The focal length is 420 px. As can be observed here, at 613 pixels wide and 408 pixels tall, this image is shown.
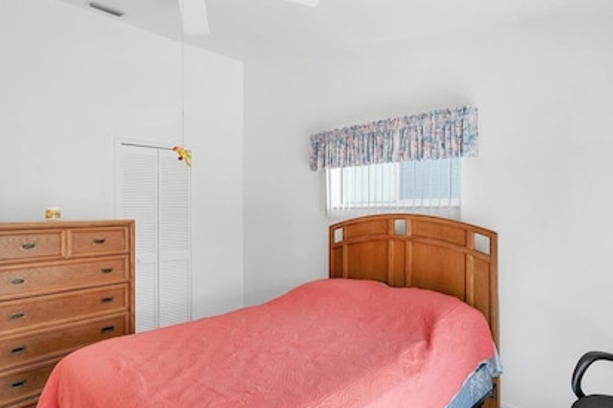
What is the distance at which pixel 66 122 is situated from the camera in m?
3.54

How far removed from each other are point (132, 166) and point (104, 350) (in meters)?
1.98

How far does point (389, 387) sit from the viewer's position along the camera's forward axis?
1.86 m

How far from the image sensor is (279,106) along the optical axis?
436 centimetres

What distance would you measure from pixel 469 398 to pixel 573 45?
2.34 meters

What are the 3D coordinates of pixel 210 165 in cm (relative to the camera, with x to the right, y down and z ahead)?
(-96, -39, 445)

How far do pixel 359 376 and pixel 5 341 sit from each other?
232cm

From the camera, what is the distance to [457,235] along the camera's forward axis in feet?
9.62

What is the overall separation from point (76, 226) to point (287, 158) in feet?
6.30

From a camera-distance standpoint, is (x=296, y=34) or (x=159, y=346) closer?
(x=159, y=346)

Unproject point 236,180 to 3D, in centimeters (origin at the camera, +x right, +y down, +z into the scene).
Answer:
(-73, -26, 469)

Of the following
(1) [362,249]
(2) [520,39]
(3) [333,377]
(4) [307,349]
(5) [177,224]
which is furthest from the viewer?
(5) [177,224]

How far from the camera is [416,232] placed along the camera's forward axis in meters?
3.17

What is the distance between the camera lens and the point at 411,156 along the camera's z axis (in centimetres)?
319

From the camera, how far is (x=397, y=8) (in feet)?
9.38

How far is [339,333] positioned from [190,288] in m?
2.19

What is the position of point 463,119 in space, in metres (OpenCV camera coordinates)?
(1.14, -0.61, 2.93)

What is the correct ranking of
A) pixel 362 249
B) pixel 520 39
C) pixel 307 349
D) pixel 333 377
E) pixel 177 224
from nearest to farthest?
pixel 333 377 < pixel 307 349 < pixel 520 39 < pixel 362 249 < pixel 177 224

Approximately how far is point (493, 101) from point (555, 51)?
498 millimetres

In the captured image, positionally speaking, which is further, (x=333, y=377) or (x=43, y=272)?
(x=43, y=272)

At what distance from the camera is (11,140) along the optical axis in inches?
130

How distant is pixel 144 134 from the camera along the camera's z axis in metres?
3.96
